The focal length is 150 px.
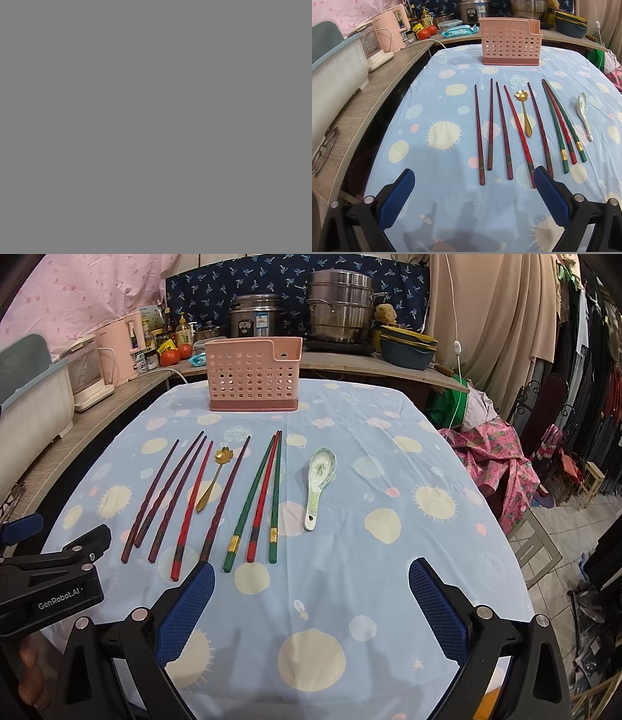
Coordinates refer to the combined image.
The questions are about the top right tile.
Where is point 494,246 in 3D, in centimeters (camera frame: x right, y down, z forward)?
(3.1, 14.7, 12.9)

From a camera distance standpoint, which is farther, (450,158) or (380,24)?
(380,24)

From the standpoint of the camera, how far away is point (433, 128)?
0.270 m

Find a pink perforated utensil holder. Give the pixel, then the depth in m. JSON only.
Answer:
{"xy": [510, 41], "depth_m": 0.346}

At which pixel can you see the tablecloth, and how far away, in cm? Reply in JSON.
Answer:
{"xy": [434, 185], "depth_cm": 19.8}

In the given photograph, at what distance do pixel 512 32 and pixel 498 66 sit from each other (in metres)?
0.111

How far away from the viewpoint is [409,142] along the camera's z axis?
25.7 cm

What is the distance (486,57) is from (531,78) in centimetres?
15.2

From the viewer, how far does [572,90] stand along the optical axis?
0.289m

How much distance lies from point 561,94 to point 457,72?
285 mm

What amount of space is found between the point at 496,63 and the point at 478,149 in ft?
0.982

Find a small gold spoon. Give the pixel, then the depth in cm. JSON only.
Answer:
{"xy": [524, 111], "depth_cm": 26.6}

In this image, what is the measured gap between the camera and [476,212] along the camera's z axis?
164mm

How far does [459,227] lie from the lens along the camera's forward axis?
0.502ft

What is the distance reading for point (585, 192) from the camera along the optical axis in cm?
14.3

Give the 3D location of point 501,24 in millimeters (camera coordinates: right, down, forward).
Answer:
(90, -272, 313)

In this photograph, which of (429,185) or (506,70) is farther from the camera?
(506,70)

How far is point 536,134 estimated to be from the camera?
0.229 m

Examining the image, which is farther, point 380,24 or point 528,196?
point 380,24

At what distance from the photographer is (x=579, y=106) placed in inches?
9.39
